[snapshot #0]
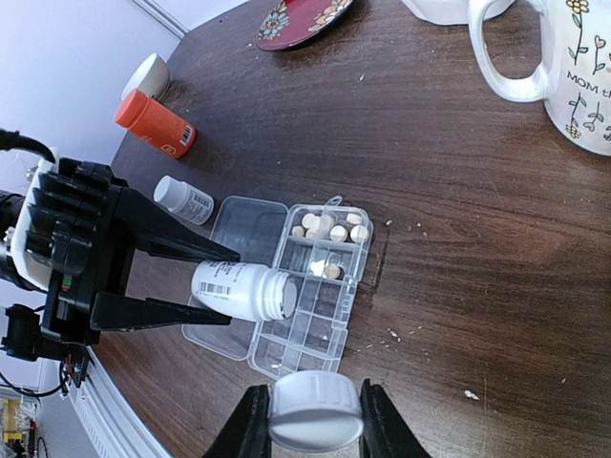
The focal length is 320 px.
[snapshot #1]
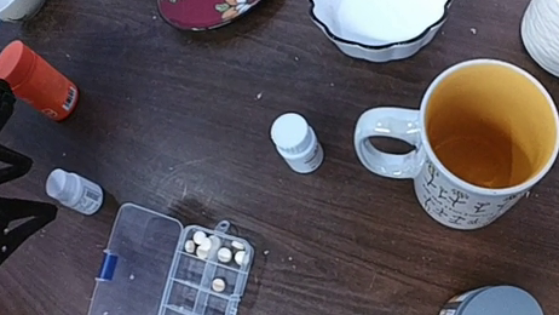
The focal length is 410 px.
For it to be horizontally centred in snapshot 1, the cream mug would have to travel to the left.
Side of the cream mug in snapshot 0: right.
